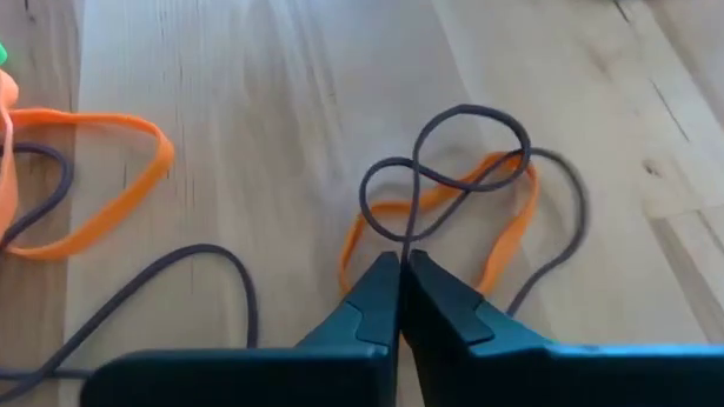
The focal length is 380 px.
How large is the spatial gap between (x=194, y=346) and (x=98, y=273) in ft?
0.12

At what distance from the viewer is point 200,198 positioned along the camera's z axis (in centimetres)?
12.0

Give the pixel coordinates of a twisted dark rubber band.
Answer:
(458, 149)

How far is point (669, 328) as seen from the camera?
108 millimetres

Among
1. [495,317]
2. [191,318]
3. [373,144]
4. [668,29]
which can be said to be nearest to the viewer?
[495,317]

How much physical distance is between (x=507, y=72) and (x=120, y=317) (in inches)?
5.90

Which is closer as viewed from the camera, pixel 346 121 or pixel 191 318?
pixel 191 318

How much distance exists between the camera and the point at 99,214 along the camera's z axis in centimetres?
11.5

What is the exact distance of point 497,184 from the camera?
4.80 inches

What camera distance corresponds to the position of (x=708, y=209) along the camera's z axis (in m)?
0.12

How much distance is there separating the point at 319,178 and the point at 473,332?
76mm

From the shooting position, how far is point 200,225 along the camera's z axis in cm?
11.7

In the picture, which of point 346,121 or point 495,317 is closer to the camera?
point 495,317

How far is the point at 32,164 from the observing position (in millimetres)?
122

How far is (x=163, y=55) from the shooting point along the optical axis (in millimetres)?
140

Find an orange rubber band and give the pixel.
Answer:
(503, 214)

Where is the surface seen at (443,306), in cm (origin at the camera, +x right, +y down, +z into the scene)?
(1.5, 1.9, 7.1)

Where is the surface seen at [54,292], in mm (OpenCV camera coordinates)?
(-87, 25, 109)

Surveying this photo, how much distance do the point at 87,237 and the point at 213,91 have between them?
61 mm
